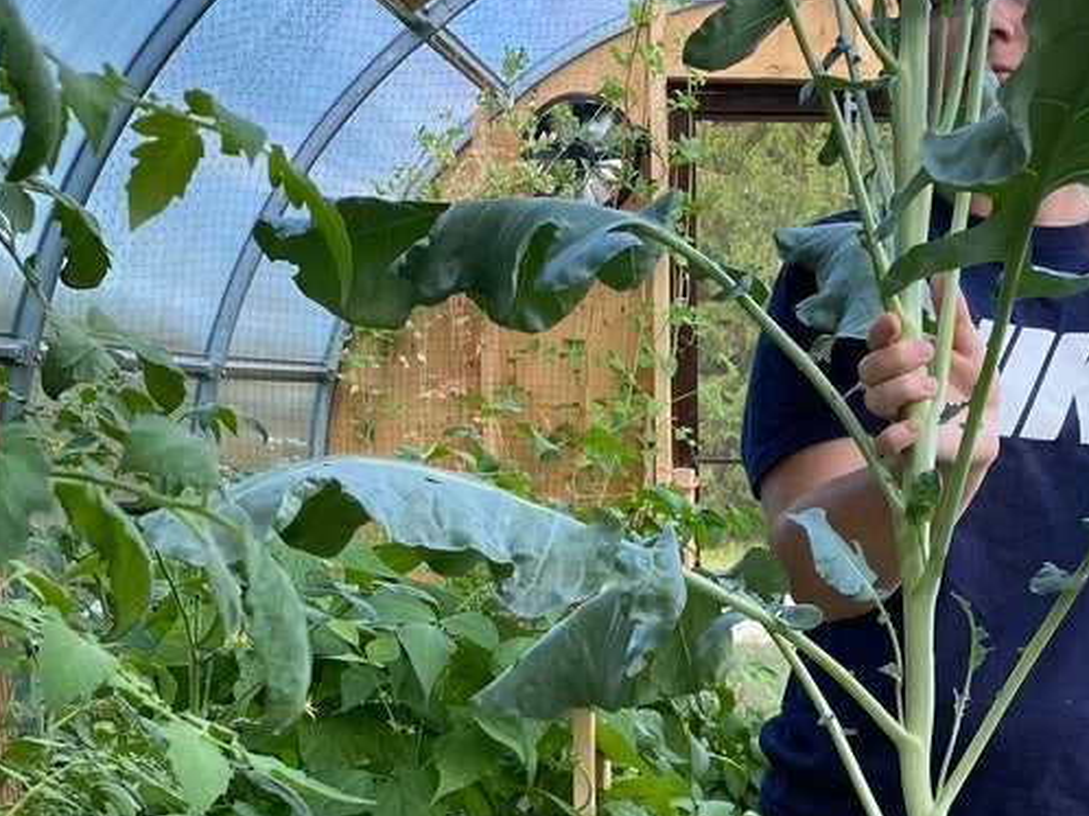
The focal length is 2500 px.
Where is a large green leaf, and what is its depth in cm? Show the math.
Location: (436, 523)
Edge pixels: (151, 515), (676, 572)
Apparent size = sqrt((676 - 151)**2 + (572 - 515)**2) = 528 px
Physical size ~ 36.0 cm
Distance = focal length * physical size / apparent size = 2500 * 36.0 / 528 = 170.5 cm
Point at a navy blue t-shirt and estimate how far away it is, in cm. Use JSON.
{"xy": [1031, 506], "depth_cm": 229.5}
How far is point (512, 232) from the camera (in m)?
1.831
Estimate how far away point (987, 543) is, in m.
2.282
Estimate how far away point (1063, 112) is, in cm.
166.5
